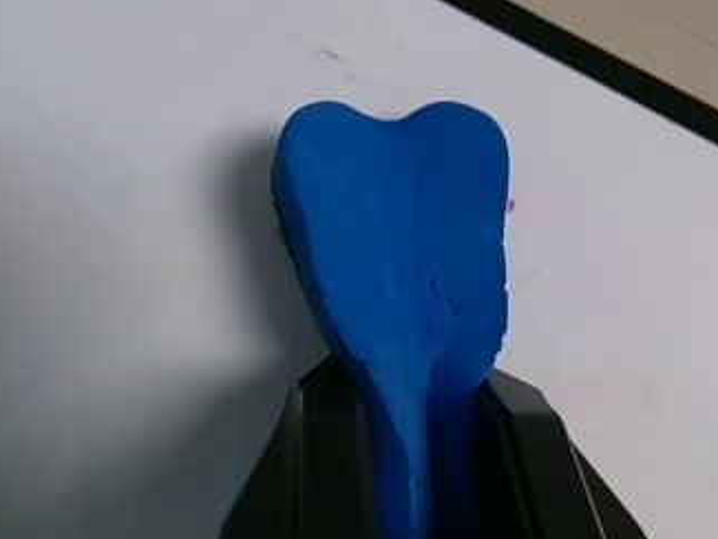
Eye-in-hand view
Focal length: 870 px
If I'm looking through this camera, how far away is the blue eraser at pixel column 396, row 279? (Unit: metres) Digits only. Answer: 0.123
Please tell me the depth of the surface at column 109, row 431 as seen from the camera. (Unit: metres) Digits only. Answer: 0.159
What is the depth value of the surface at column 520, row 89? (Unit: metres) Digits only. Answer: 0.176
I want to know how far the surface at column 643, row 478 is from the camera. (Unit: metres) Digits only. Answer: 0.155
How far does the surface at column 672, row 237 lie from the point of view of this shot? (Unit: metres) Digits only. Answer: 0.167
Going by depth from the camera, is the surface at column 115, row 414 the nearer one relative to the surface at column 264, row 506? Reply YES or NO. Answer: NO.
